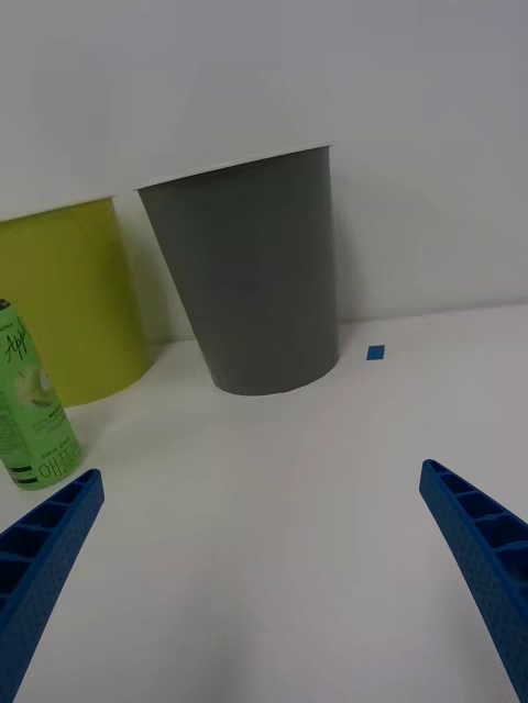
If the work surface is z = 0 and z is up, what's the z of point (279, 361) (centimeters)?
roughly 3.6 cm

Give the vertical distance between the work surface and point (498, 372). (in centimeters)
roughly 0.0 cm

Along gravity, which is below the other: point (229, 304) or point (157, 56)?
point (229, 304)

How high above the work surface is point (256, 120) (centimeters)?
roughly 27.4 cm

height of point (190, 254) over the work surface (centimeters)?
roughly 16.1 cm

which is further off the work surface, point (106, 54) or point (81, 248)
point (106, 54)

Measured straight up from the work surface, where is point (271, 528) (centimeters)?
roughly 0.0 cm

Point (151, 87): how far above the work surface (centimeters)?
roughly 33.8 cm

